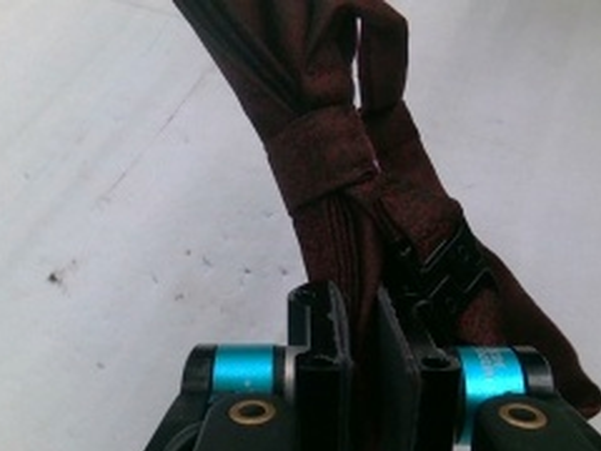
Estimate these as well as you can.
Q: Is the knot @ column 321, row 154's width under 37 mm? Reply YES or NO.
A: YES
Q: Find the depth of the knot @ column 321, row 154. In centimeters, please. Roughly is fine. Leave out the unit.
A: 9
